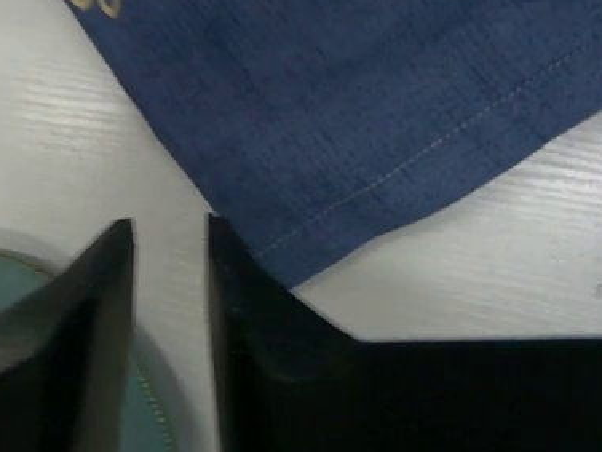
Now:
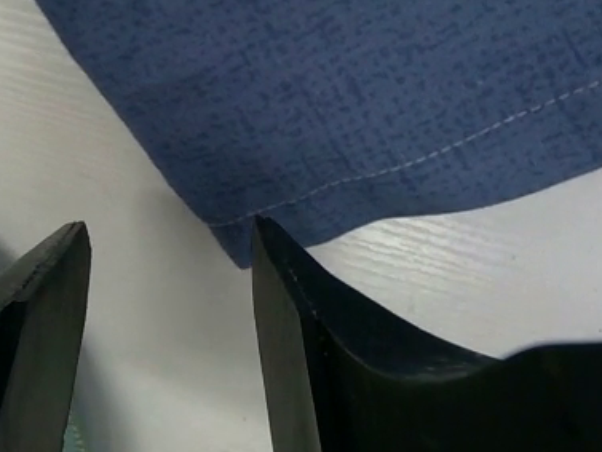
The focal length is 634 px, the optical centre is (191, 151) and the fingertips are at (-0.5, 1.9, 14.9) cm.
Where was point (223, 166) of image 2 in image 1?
[255, 200]
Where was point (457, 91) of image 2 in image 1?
[392, 130]
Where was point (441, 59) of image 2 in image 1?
[379, 112]
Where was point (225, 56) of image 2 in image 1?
[246, 126]
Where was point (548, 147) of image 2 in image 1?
[465, 161]
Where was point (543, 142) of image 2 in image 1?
[461, 159]
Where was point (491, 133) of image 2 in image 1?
[422, 156]
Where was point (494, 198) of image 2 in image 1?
[438, 204]
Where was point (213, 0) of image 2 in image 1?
[234, 93]
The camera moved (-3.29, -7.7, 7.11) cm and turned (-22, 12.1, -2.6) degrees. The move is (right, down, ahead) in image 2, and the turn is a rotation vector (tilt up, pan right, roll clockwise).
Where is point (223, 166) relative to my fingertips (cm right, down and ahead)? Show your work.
Match in image 1: (255, 200)
Lens distortion: small
With the camera's turn undone = (255, 200) rotated by (22, -12.1, 2.6) degrees = (122, -51)
Shift in y = -51 - 166 = -217 px
Pixels from centre = -51 - 151 = -202 px
Depth = (focal length * move down - pixels from centre * move ahead) / shift = (634 * (-7.7) - (-202) * 7.11) / (-217) = (-4881.8 - (-1436.22)) / (-217) = -3445.58 / (-217) = 15.9 cm
Right of the camera = (x - centre x) * depth / focal length = (223 - 191) * 15.9 / 634 = 0.8 cm
Down from the camera = (y - centre y) * depth / focal length = (166 - 151) * 15.9 / 634 = 0.4 cm
Offset = (right, down, depth) - fingertips = (0.8, 0.4, 15.9) - (-0.5, 1.9, 14.9) = (1.3, -1.5, 1.0) cm
Between the fingers? no
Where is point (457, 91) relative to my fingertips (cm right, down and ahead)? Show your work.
Match in image 1: (392, 130)
Lens distortion: small
With the camera's turn undone = (392, 130) rotated by (22, -12.1, 2.6) degrees = (268, -117)
Shift in y = -117 - 91 = -208 px
Pixels from centre = -117 - 151 = -268 px
Depth = (focal length * move down - pixels from centre * move ahead) / shift = (634 * (-7.7) - (-268) * 7.11) / (-208) = (-4881.8 - (-1905.48)) / (-208) = -2976.32 / (-208) = 14.3 cm
Right of the camera = (x - centre x) * depth / focal length = (457 - 191) * 14.3 / 634 = 6.0 cm
Down from the camera = (y - centre y) * depth / focal length = (91 - 151) * 14.3 / 634 = -1.4 cm
Offset = (right, down, depth) - fingertips = (6.0, -1.4, 14.3) - (-0.5, 1.9, 14.9) = (6.5, -3.3, -0.6) cm
Between the fingers? no
